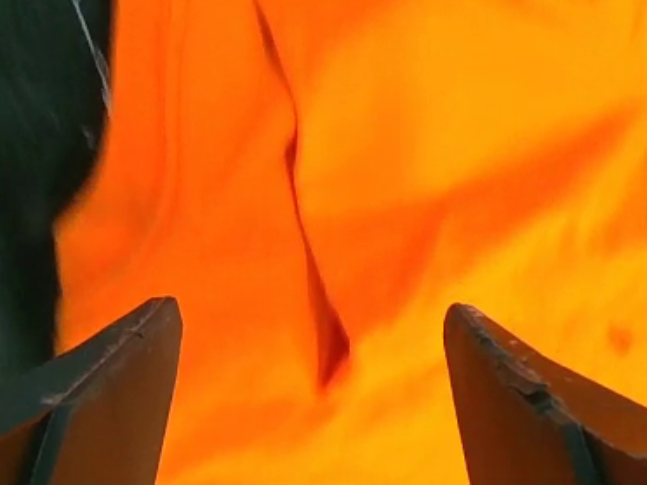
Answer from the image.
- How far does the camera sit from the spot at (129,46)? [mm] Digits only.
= 178
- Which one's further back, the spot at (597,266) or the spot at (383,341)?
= spot at (597,266)
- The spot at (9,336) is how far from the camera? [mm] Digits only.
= 176
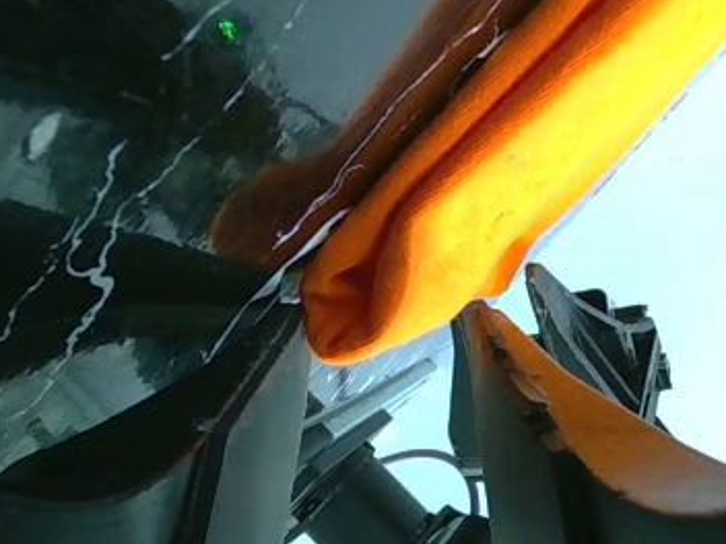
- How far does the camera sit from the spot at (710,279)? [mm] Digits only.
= 734
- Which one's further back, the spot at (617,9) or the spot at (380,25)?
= spot at (617,9)
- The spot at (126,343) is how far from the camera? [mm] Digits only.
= 103
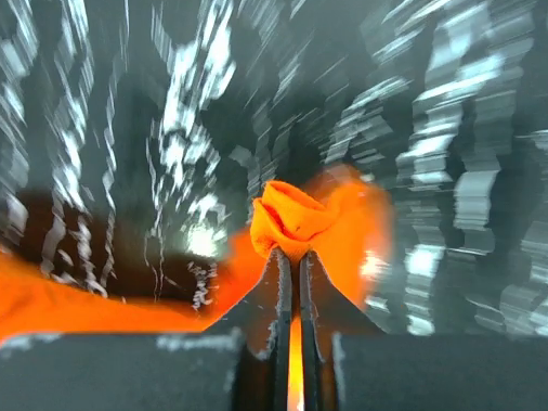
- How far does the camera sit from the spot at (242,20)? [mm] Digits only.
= 361
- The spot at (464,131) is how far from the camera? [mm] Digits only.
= 335
